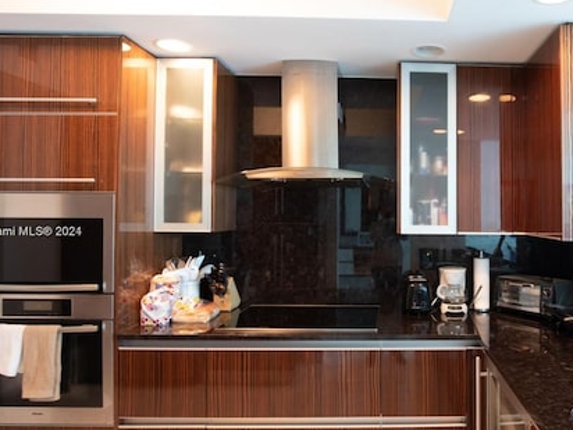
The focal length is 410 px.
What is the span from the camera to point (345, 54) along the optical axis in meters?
2.04

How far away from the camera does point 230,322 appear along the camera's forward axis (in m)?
2.05

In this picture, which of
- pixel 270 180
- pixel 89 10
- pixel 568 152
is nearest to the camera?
pixel 568 152

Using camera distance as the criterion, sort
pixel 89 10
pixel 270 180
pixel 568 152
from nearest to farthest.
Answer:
pixel 568 152, pixel 89 10, pixel 270 180

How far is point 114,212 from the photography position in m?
1.93

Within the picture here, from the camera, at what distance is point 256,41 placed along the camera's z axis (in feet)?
6.40

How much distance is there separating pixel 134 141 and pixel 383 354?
148 centimetres

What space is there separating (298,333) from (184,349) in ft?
1.62

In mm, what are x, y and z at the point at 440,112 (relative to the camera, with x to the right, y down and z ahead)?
(796, -530, 2041)

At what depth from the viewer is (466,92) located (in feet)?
6.62

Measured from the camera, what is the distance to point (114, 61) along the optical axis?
1.97 metres

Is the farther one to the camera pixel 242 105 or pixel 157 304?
pixel 242 105

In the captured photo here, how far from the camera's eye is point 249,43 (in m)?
1.99

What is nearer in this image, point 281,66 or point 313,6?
point 313,6

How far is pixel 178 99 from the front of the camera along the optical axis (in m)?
2.21

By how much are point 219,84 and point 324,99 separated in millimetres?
556

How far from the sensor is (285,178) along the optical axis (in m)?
2.07

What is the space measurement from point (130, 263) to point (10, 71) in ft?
3.20

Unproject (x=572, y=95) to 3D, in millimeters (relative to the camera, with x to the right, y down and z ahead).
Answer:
(1158, -488, 1528)

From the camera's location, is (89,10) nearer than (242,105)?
Yes

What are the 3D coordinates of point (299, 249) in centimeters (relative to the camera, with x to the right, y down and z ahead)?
(9, 21, 242)

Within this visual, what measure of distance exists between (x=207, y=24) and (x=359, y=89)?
938 millimetres

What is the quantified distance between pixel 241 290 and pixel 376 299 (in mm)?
789
